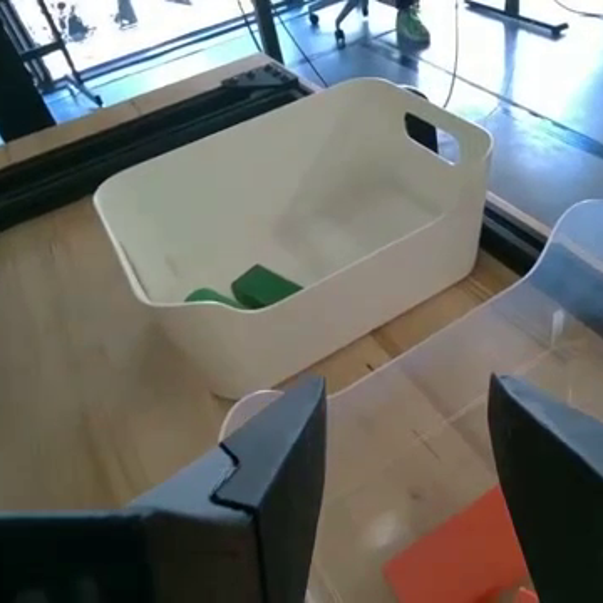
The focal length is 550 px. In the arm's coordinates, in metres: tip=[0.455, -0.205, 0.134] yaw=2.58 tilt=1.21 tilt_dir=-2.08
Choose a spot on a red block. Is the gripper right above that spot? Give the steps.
Red block: at (461, 540)
Spot straight below the gripper: below the image
Error right in the image ≈ 0.009 m
Error up in the image ≈ 0.025 m
Image right, in the arm's axes = (cos(yaw), sin(yaw)) = (cos(2.58), sin(2.58)) = (-0.846, 0.533)
Image up, in the arm's axes = (-sin(yaw), cos(yaw)) = (-0.533, -0.846)
Move = error right · image right + error up · image up = 0.009 · (-0.846, 0.533) + 0.025 · (-0.533, -0.846) = (-0.021, -0.016) m
Target = tip + move = (0.455, -0.205) + (-0.021, -0.016) = (0.434, -0.221) m
Distance to move = √((-0.021)² + (-0.016)²) = 0.026 m
Lined up (within 0.02 m)? 0.026 ≥ 0.02, so no
